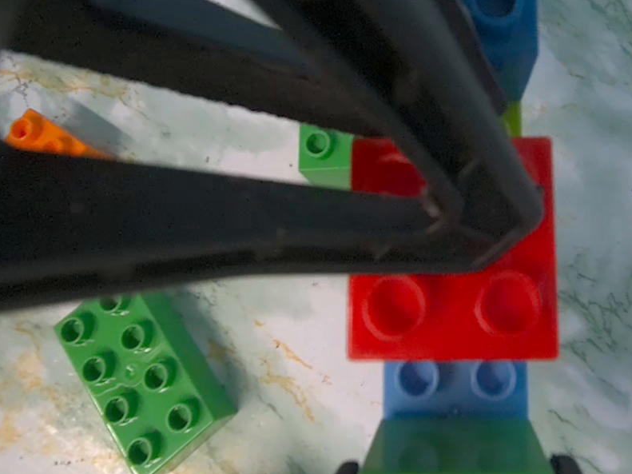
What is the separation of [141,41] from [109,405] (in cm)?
15.6

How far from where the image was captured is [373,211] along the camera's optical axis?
6.6 cm

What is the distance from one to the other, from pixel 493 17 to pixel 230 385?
0.559 feet

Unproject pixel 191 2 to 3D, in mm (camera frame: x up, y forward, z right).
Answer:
(33, 82, -18)

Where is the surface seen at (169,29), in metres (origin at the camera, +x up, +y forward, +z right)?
(0.027, 0.079, -0.020)

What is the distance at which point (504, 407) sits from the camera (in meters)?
0.102

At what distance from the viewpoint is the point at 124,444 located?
20.8 centimetres

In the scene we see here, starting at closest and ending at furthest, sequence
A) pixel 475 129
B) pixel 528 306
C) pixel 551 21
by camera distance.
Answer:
pixel 475 129 → pixel 528 306 → pixel 551 21

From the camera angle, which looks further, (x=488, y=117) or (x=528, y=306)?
(x=528, y=306)

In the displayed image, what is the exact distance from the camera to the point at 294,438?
0.693 ft

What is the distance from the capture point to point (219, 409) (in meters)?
0.206

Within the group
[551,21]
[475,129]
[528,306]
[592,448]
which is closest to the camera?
[475,129]

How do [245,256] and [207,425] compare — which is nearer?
[245,256]

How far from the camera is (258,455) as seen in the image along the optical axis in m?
0.214

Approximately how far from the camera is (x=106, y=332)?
0.216m

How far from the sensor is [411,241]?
0.218ft

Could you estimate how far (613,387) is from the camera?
0.185 m

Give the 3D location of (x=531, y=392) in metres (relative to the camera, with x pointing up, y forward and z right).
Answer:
(-0.054, 0.192, 0.081)

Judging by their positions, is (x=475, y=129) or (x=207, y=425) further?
(x=207, y=425)

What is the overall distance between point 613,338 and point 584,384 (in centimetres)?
2.0

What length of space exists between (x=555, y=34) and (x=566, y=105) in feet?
0.103

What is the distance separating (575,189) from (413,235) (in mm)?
162

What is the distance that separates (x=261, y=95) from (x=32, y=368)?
7.68 inches
